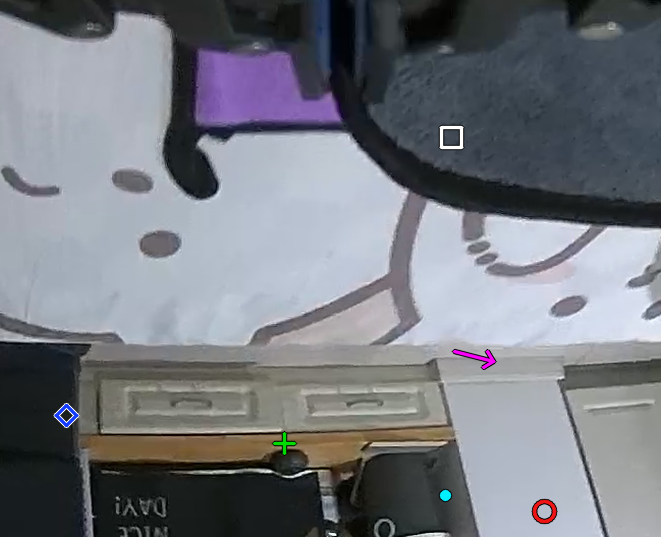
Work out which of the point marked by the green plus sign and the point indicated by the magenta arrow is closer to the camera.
the point marked by the green plus sign
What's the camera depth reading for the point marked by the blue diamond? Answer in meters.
0.97 metres
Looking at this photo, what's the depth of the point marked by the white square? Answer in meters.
0.16 metres
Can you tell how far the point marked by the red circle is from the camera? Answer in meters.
2.05 metres
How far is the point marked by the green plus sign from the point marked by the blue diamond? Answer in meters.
1.08 metres
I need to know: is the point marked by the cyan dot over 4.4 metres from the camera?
no
